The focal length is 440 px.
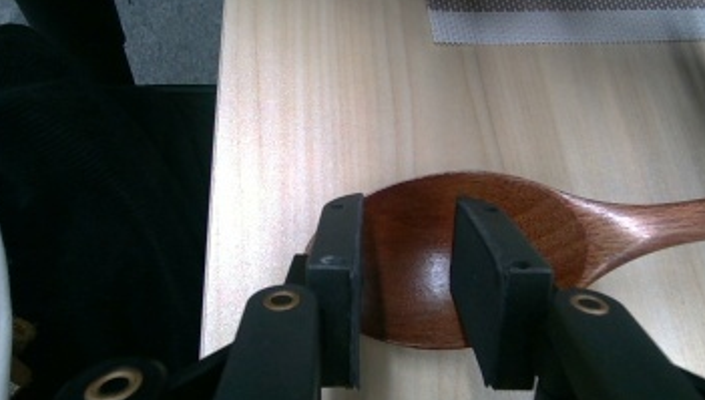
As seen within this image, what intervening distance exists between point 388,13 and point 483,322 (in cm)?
11.4

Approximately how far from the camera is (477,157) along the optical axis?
131mm

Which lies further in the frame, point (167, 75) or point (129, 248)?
point (167, 75)

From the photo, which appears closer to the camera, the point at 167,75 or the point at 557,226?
the point at 557,226

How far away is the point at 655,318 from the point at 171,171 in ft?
0.675

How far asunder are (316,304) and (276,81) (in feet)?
0.297

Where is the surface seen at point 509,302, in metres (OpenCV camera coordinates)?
(0.025, 0.016, 0.069)

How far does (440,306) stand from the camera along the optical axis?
93 mm

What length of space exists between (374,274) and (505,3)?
0.384 feet

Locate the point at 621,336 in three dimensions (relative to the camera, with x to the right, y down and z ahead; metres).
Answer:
(0.037, 0.019, 0.059)

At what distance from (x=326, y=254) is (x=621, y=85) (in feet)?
0.418

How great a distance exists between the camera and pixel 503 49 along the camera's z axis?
147mm

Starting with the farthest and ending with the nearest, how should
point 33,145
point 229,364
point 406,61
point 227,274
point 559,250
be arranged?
point 33,145, point 406,61, point 227,274, point 559,250, point 229,364

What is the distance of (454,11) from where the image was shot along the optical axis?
15.3cm

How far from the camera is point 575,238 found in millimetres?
93

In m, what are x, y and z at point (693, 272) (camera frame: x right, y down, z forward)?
(0.097, 0.021, 0.121)

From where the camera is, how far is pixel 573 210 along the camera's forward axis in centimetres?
9.5

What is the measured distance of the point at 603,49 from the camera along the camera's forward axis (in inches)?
5.89

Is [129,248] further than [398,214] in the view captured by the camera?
Yes

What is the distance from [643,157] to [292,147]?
0.359 ft

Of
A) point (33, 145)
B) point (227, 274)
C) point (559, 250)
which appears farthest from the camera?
point (33, 145)

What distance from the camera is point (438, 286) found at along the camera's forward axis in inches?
3.74

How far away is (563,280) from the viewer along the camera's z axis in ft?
0.297
